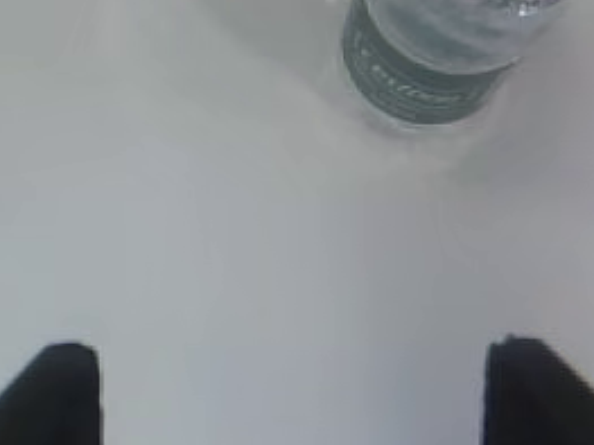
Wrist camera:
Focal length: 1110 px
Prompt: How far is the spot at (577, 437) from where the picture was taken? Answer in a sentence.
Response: In camera coordinates, the spot at (577, 437) has a depth of 0.097 m.

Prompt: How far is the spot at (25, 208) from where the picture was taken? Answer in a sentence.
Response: In camera coordinates, the spot at (25, 208) has a depth of 0.386 m.

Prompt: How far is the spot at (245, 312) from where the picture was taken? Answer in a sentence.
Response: In camera coordinates, the spot at (245, 312) has a depth of 0.383 m.

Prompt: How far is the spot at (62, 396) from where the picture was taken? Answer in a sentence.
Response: In camera coordinates, the spot at (62, 396) has a depth of 0.104 m.

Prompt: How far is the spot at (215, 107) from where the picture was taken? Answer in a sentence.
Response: In camera coordinates, the spot at (215, 107) has a depth of 0.398 m.

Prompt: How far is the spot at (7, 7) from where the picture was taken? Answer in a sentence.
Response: In camera coordinates, the spot at (7, 7) has a depth of 0.401 m.

